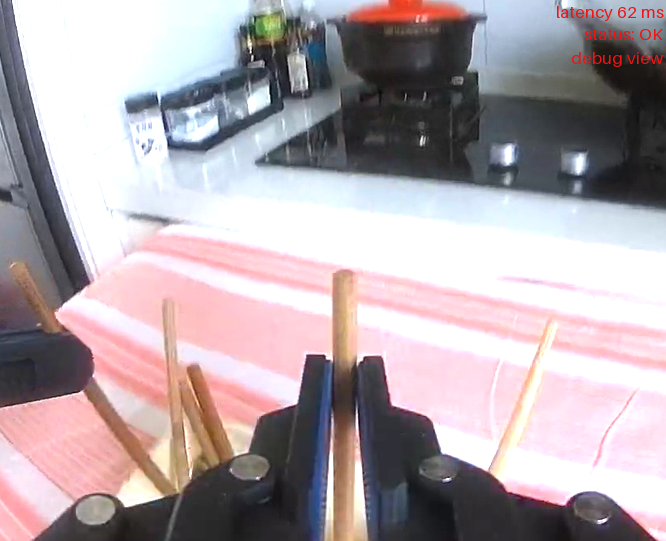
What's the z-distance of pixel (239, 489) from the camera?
7.7 cm
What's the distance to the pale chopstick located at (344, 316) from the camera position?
12.9 cm
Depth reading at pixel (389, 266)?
52.3 cm
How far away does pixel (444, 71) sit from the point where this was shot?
68.3 cm
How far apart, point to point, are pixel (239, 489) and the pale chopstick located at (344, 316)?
6.1 cm
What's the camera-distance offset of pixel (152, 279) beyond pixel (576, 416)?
22.4 cm
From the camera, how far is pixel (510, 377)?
37.7 cm
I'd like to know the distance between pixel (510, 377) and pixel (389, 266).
19.1 cm
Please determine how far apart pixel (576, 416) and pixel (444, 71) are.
53.6 cm
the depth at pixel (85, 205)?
71.1 cm
